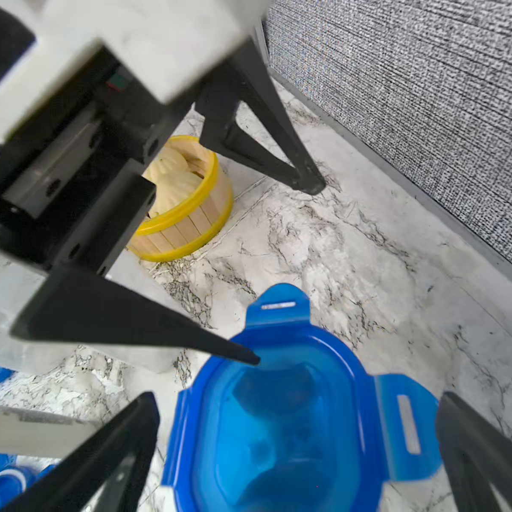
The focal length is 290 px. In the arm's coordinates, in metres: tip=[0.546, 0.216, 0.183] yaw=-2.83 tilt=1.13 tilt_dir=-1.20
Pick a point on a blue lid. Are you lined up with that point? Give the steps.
Blue lid: at (287, 438)
Going straight down, the gripper lands at: (327, 456)
Offset right in the image ~ -0.009 m
Offset up in the image ~ -0.004 m
Image right, in the arm's axes = (cos(yaw), sin(yaw)) = (cos(-2.83), sin(-2.83)) = (-0.952, -0.307)
Image up, in the arm's axes = (-sin(yaw), cos(yaw)) = (0.307, -0.952)
Move = offset right * image right + offset up * image up = -0.009 * (-0.952, -0.307) + (-0.004) * (0.307, -0.952) = (0.007, 0.007) m
Target = tip + move = (0.546, 0.216) + (0.007, 0.007) = (0.553, 0.223) m
Distance to move = sqrt(0.007**2 + 0.007**2) = 0.010 m
Lined up (within 0.02 m)? 0.010 < 0.02, so yes
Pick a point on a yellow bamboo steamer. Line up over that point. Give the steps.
Yellow bamboo steamer: at (168, 237)
Going straight down, the gripper lands at: (327, 456)
Offset right in the image ~ -0.175 m
Offset up in the image ~ 0.199 m
Image right, in the arm's axes = (cos(yaw), sin(yaw)) = (cos(-2.83), sin(-2.83)) = (-0.952, -0.307)
Image up, in the arm's axes = (-sin(yaw), cos(yaw)) = (0.307, -0.952)
Move = offset right * image right + offset up * image up = -0.175 * (-0.952, -0.307) + 0.199 * (0.307, -0.952) = (0.228, -0.136) m
Target = tip + move = (0.546, 0.216) + (0.228, -0.136) = (0.774, 0.080) m
Distance to move = sqrt(0.228**2 + (-0.136)**2) = 0.265 m
Lined up already (within 0.02 m)? 0.265 >= 0.02, so no
